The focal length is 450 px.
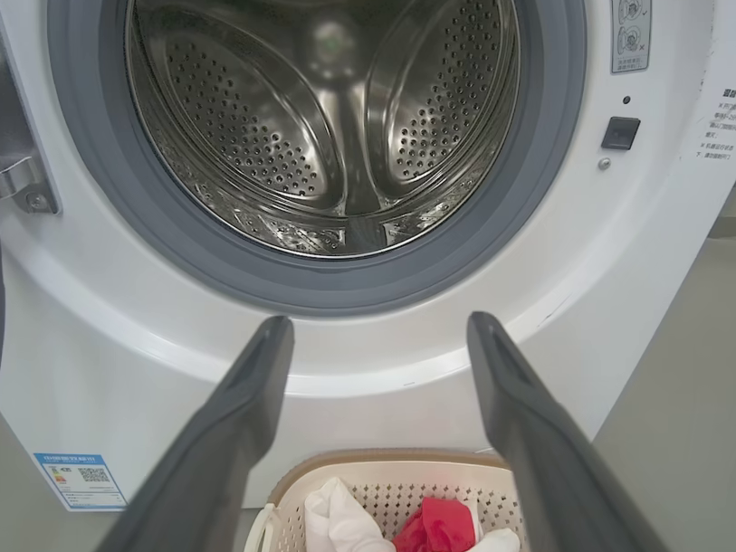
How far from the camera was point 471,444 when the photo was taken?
0.459 meters

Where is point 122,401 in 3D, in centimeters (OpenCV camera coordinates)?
(-21.2, 10.9, 38.8)

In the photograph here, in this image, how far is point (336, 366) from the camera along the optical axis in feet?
1.326

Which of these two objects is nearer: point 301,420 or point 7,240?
point 7,240

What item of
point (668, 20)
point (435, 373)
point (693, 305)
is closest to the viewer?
point (668, 20)

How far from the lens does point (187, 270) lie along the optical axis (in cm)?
33.5

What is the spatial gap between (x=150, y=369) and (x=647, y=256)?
1.330 feet

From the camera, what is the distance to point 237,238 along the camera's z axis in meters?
0.372

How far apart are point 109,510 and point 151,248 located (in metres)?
0.348

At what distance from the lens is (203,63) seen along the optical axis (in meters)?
0.500

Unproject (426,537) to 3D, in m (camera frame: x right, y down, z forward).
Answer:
(0.058, 0.255, 0.438)

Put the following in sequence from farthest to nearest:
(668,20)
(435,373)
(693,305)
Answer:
(693,305) → (435,373) → (668,20)

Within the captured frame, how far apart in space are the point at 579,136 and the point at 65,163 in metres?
0.343

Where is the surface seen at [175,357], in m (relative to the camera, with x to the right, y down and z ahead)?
(-0.158, 0.068, 0.369)

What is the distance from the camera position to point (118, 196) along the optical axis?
296mm

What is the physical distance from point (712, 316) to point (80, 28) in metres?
1.089

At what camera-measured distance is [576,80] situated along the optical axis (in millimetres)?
270

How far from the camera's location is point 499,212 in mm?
325

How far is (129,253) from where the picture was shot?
323mm

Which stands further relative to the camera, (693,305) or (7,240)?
(693,305)

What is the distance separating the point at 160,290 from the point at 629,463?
0.621m

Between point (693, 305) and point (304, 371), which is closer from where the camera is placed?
point (304, 371)

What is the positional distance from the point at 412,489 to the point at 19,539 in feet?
1.425
